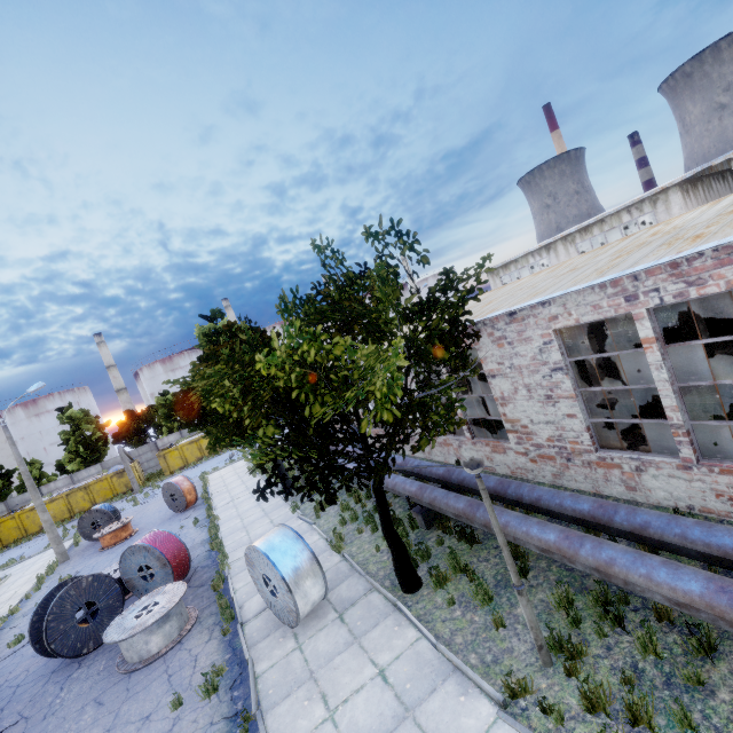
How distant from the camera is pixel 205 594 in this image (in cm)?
1148

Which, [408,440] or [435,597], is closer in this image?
[408,440]

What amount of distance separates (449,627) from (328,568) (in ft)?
14.5

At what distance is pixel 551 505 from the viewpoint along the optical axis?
7.42m

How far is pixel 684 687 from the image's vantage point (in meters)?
4.67

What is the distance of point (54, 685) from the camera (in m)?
9.80

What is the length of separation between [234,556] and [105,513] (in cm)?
1509

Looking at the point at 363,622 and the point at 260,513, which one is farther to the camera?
the point at 260,513

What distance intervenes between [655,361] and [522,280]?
8446 millimetres

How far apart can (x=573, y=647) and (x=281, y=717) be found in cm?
504

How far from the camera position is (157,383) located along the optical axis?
72.4 m

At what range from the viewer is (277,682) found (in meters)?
7.15

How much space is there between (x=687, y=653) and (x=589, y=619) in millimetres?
1266

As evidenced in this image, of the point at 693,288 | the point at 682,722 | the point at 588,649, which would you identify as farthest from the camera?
the point at 693,288

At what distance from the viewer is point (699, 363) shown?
1401 cm

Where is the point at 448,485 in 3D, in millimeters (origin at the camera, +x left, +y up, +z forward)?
(-2339, -3386, 10469)

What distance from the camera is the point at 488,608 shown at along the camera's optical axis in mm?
6977

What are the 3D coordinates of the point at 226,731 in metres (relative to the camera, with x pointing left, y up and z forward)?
(2.50, -6.49, 6.52)

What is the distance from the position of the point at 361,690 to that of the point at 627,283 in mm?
8765

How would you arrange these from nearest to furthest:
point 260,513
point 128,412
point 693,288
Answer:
point 693,288 → point 260,513 → point 128,412

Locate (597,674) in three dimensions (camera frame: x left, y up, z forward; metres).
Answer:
(-3.27, -4.36, 5.19)

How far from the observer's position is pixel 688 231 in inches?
297

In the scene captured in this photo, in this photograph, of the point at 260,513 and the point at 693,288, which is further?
the point at 260,513
